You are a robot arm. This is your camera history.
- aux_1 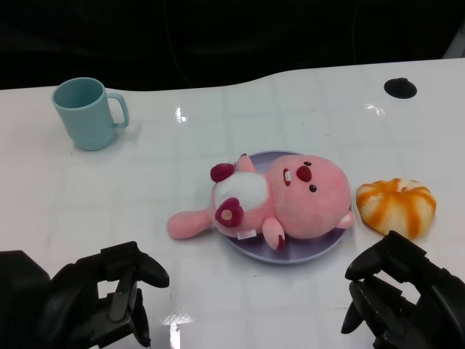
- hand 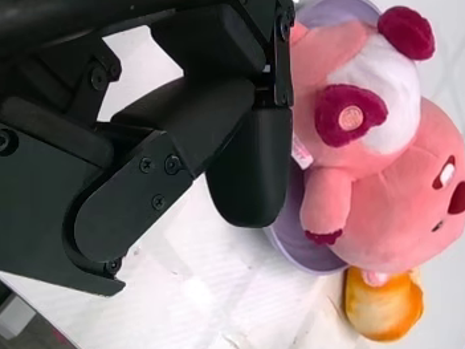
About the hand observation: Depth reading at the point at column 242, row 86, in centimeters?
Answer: 12.6cm
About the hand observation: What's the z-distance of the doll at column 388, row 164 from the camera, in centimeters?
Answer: 31.5cm
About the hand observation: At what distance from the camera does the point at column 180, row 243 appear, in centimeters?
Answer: 31.8cm
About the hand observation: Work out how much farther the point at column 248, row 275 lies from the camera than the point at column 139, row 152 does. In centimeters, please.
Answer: 27.4cm
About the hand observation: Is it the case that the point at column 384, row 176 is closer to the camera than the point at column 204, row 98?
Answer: No
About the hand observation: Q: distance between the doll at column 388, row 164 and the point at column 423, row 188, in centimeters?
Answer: 2.5cm
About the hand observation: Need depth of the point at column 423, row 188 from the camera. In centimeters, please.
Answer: 31.6cm
